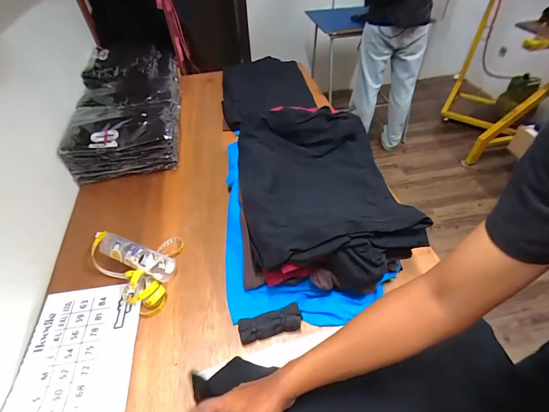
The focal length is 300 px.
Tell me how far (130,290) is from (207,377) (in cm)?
26.5

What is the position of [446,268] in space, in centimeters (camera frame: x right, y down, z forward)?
(20.2, 7.4, 35.6)

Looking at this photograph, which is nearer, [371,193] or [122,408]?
[122,408]

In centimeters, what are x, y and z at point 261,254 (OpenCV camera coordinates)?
(-2.5, 9.5, 59.7)

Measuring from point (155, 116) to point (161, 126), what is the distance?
0.048 m

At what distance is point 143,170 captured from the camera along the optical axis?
0.937 m

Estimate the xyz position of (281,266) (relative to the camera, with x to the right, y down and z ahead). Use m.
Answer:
(0.014, 0.118, 0.584)

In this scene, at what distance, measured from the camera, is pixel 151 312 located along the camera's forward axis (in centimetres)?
64.0

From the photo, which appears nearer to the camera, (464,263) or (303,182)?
(464,263)

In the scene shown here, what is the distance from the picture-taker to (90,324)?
630mm

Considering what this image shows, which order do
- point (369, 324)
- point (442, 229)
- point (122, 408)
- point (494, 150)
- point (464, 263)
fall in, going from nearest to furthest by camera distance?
point (464, 263) → point (369, 324) → point (122, 408) → point (442, 229) → point (494, 150)

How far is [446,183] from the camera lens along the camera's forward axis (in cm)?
211.1

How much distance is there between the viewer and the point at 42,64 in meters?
1.005

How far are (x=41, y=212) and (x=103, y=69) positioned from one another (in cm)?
65.3

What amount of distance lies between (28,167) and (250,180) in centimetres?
102.1

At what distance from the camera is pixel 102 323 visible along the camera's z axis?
63.3cm

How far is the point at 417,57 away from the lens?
1966 mm

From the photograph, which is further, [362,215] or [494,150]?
[494,150]

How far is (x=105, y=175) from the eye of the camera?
931mm

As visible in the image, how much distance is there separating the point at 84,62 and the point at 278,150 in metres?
0.809

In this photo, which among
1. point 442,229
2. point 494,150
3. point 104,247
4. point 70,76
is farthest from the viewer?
point 494,150

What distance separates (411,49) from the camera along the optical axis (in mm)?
1883

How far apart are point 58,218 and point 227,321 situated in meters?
1.087
